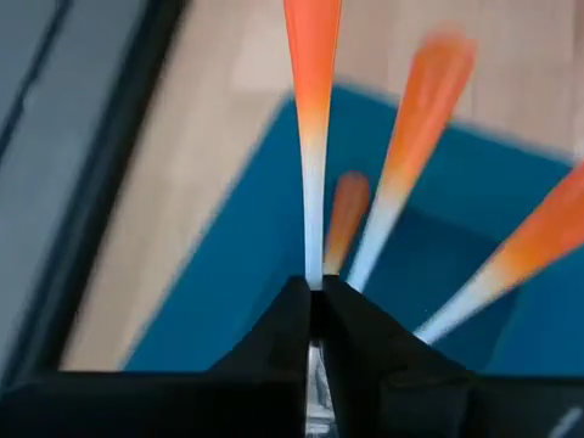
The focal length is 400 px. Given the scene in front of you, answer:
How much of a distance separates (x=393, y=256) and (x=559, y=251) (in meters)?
0.077

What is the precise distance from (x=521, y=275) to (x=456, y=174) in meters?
0.047

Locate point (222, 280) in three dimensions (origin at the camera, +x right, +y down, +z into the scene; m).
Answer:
(-0.030, 0.026, 0.166)

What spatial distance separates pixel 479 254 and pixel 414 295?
3.7 centimetres

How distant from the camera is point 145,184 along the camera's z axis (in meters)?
0.245

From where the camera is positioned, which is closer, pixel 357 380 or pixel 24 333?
pixel 357 380

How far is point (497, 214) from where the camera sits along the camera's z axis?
17.3 cm

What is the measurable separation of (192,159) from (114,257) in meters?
0.076

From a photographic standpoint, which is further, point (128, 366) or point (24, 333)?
point (24, 333)

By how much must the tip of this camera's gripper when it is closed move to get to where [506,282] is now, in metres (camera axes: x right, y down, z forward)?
(0.070, 0.002, 0.030)

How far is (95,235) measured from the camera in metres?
0.227

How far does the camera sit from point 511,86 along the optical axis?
0.222m

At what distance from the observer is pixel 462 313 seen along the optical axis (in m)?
0.147

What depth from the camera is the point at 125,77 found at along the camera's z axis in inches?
10.37

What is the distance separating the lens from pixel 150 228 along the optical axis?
233 mm

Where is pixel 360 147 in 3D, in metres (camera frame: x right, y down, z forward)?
(0.032, -0.034, 0.188)

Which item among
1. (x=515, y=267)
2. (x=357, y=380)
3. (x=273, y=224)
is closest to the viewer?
(x=357, y=380)

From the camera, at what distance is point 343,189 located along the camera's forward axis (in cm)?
21.0

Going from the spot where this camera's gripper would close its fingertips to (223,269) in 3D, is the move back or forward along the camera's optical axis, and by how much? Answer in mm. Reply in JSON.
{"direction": "forward", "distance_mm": 53}

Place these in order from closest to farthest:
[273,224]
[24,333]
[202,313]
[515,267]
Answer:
[515,267]
[202,313]
[273,224]
[24,333]

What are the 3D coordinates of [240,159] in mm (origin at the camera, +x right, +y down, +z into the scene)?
(-32, -36, 238)

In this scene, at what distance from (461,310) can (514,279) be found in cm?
2.1

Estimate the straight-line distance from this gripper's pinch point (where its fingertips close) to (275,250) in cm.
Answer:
9.1

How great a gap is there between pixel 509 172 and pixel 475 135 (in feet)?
0.059

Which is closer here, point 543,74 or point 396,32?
point 543,74

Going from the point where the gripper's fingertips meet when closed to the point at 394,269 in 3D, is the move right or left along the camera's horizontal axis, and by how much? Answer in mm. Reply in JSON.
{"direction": "right", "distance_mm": 45}

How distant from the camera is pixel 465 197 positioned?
0.174 meters
